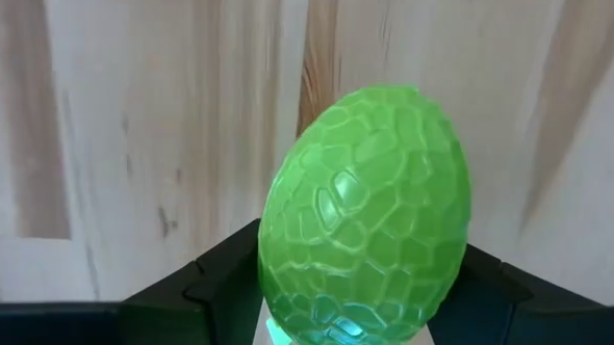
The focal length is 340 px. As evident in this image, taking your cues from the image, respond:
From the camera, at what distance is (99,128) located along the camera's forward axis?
0.126 metres

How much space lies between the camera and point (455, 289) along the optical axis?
0.077 meters

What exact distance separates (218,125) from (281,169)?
0.180 ft

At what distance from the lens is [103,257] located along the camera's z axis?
0.462ft

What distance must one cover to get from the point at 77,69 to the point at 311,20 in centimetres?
8.5

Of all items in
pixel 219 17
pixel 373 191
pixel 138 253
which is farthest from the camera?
pixel 138 253

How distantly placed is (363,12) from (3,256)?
172 millimetres

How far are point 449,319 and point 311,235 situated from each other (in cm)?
4.2

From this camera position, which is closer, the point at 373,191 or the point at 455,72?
the point at 373,191

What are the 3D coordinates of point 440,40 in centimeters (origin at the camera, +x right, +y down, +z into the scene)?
(5.0, -4.9, 12.4)

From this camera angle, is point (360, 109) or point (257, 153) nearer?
point (360, 109)

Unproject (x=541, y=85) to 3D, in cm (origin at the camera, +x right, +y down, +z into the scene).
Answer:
(9.3, -3.4, 13.1)

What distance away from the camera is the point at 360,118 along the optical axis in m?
0.073

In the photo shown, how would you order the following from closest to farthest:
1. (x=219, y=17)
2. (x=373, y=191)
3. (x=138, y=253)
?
(x=373, y=191) → (x=219, y=17) → (x=138, y=253)

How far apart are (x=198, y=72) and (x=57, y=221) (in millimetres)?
84

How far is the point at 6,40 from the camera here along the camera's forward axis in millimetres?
117

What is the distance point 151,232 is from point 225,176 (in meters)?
0.040

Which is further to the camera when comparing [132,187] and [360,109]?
[132,187]

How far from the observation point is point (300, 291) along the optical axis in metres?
0.072

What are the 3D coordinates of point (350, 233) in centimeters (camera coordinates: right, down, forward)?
(0.9, 1.2, 6.6)

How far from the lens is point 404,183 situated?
6.6 centimetres

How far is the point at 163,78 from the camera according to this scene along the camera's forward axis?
0.123m

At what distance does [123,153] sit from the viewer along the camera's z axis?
12.9 centimetres
